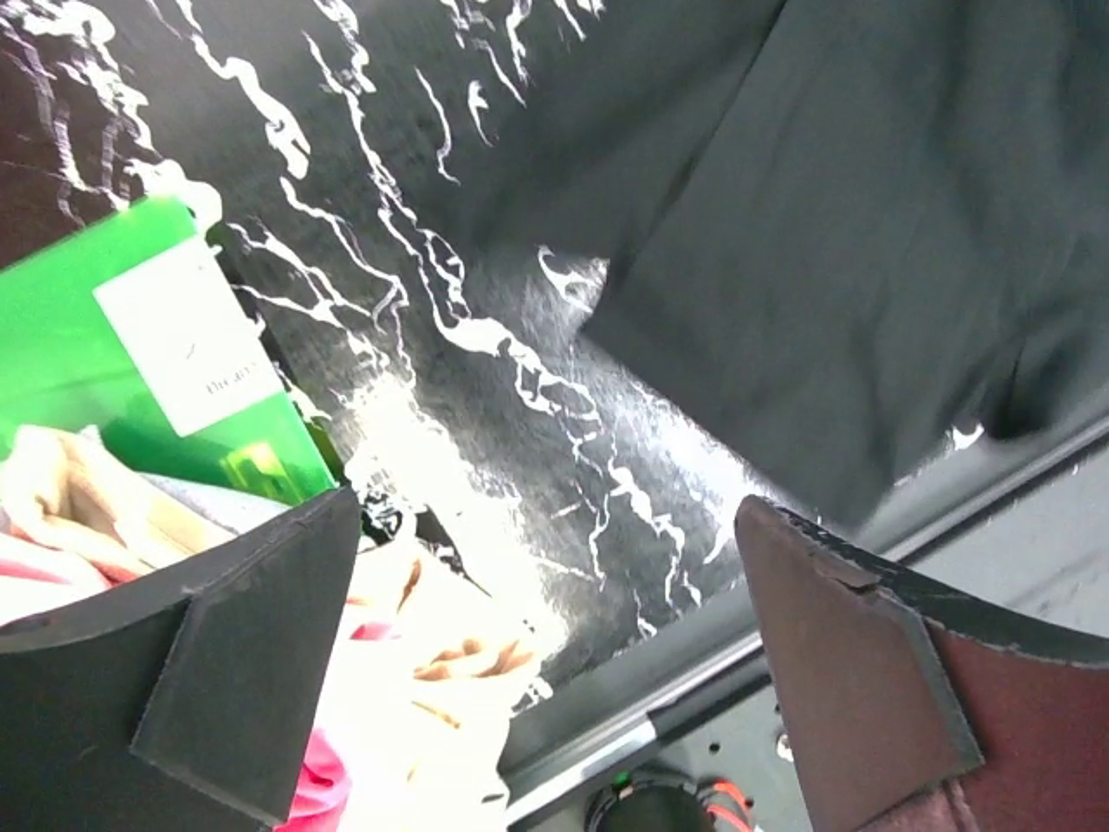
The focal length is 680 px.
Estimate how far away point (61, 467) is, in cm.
26.5
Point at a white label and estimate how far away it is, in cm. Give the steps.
Pixel: (182, 328)
Opposite edges: (146, 262), (232, 414)
Span in pixels = sqrt((232 - 146)^2 + (414 - 262)^2) = 175 px
Physical span ≈ 7.3 cm
Depth = focal length * physical span / span in pixels = 680 * 7.3 / 175 = 28.4 cm
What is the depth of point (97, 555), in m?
0.255
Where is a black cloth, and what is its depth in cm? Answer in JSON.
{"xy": [841, 200], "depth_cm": 31.2}
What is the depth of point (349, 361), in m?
0.309
